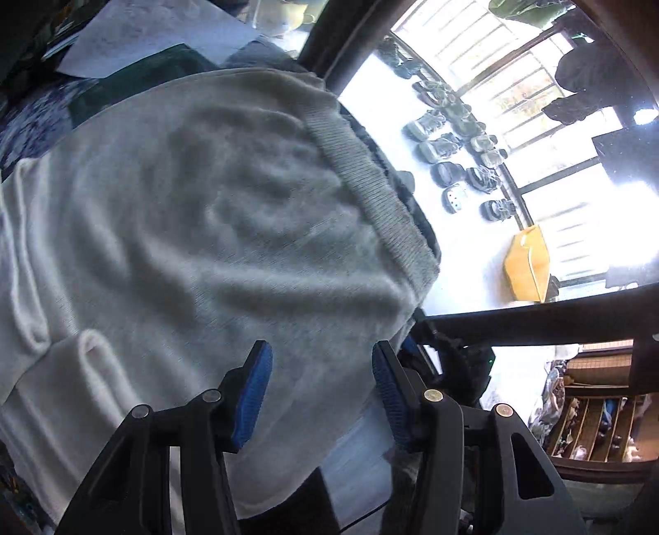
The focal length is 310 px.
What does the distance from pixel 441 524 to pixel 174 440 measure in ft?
0.209

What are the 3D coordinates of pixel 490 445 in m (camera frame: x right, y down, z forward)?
(0.039, 0.039, 0.057)

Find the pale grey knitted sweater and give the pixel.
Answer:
(206,231)

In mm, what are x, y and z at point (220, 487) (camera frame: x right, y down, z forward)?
(-22, 40, 45)

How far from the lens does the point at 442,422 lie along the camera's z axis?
0.062m

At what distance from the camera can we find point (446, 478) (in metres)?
0.046

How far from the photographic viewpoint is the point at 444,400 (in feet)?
0.233

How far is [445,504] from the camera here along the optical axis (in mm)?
40

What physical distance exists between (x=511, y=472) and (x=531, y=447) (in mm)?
11

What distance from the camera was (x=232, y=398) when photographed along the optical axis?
0.239 ft

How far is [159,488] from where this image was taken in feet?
0.147

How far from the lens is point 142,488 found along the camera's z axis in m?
0.042

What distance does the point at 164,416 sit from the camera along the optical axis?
6.3 centimetres
